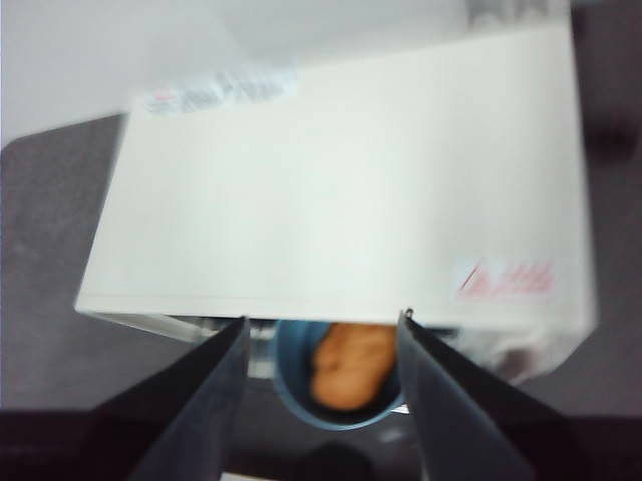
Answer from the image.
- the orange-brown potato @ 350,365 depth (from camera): 13 in
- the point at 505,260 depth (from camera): 10 in
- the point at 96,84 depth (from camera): 26 in
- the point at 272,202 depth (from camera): 13 in
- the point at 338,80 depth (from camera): 13 in
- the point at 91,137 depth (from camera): 29 in
